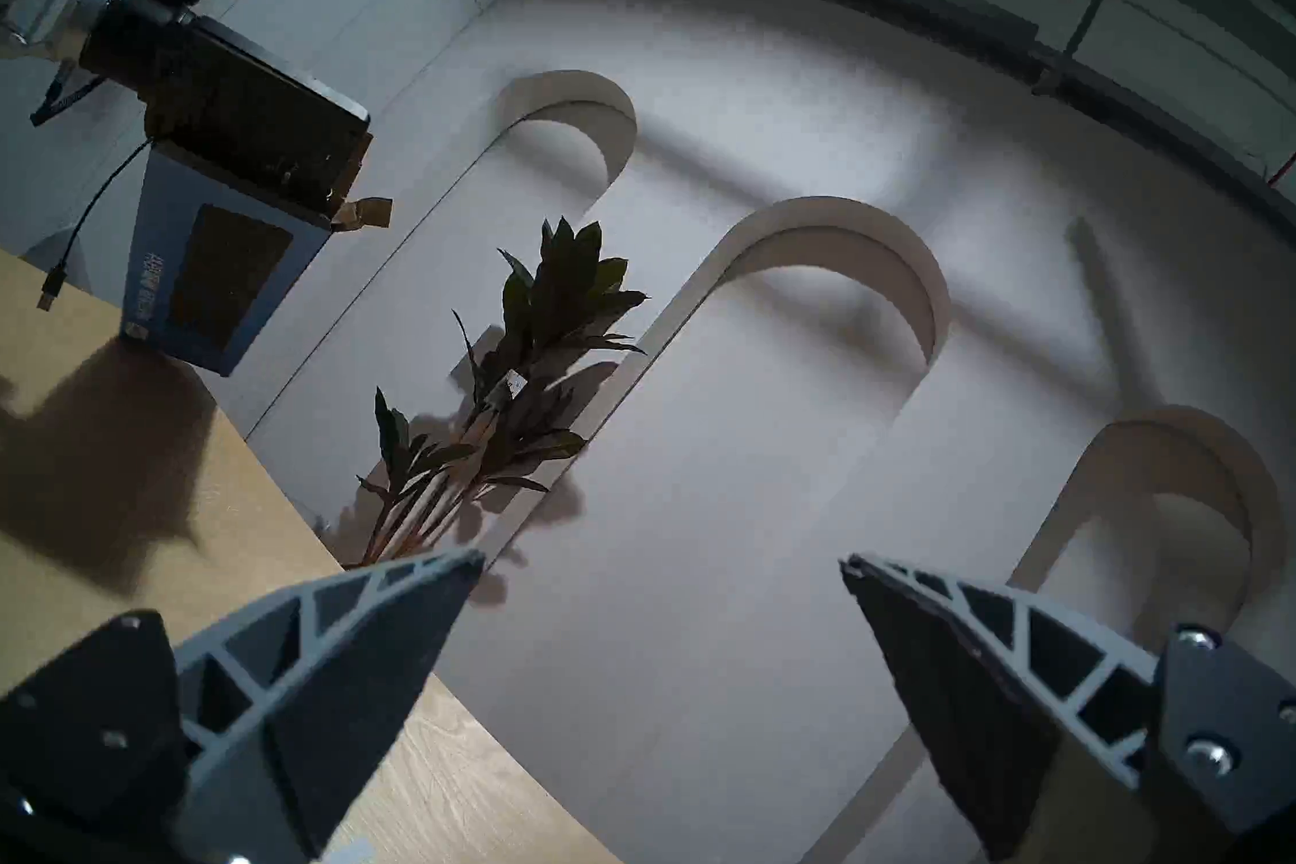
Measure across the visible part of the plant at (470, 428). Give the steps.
Actual span ≈ 119.0 cm
Endpoints: (364, 548), (623, 258)
Span in the image = √((623 - 364)² + (548 - 258)²) = 389 px
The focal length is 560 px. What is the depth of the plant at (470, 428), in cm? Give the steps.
Depth = focal length × actual span / span in the image = 560 × 119.0 / 389 = 171.3 cm
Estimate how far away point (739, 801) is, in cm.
139.9
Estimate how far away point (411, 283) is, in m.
2.343
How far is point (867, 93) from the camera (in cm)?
196.9
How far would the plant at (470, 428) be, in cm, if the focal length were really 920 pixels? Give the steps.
Depth = focal length × actual span / span in the image = 920 × 119.0 / 389 = 281.4 cm
